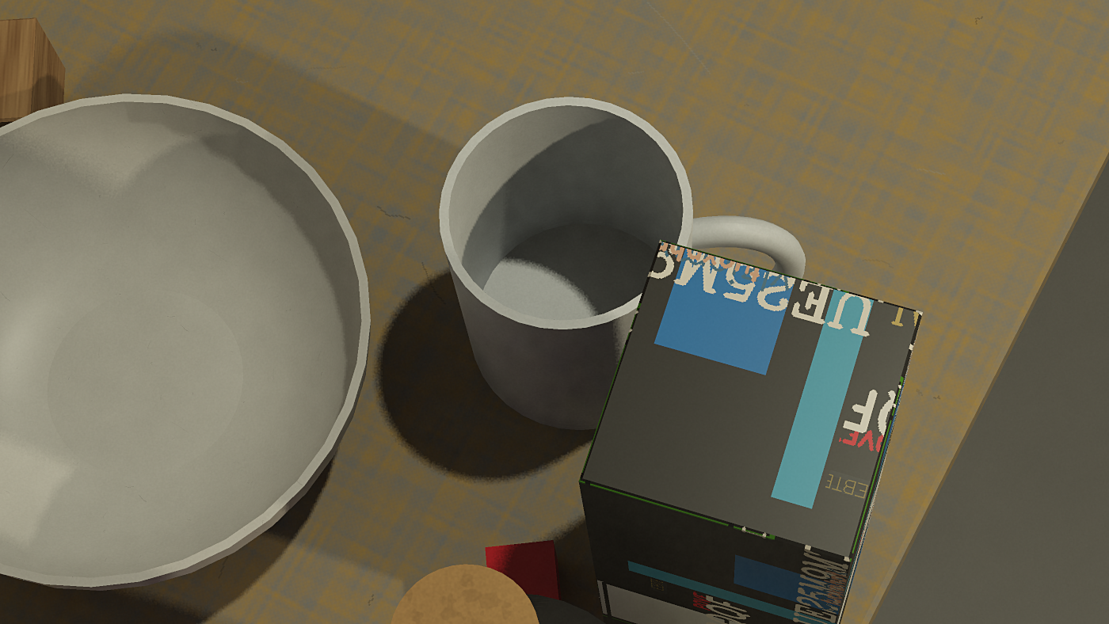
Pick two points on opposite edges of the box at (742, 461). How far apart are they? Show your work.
True span ≈ 7.2 cm
Opposite edges: (599, 422), (875, 498)
Apparent span = sqrt((875 - 599)^2 + (498 - 422)^2) = 286 px
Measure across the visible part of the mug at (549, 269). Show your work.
True span ≈ 9.0 cm
Opposite edges: (467, 330), (684, 171)
Apparent span = sqrt((684 - 467)^2 + (330 - 171)^2) = 269 px
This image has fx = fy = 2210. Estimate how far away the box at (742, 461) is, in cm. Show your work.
Depth = focal length * true span / apparent span = 2210 * 7.2 / 286 = 55.6 cm
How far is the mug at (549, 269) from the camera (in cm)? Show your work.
Depth = focal length * true span / apparent span = 2210 * 9.0 / 269 = 73.9 cm
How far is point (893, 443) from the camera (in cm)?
75.8
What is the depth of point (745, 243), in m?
0.700
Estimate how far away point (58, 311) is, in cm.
79.0
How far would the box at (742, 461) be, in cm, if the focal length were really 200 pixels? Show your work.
Depth = focal length * true span / apparent span = 200 * 7.2 / 286 = 5.0 cm
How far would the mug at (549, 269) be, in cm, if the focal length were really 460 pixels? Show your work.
Depth = focal length * true span / apparent span = 460 * 9.0 / 269 = 15.4 cm
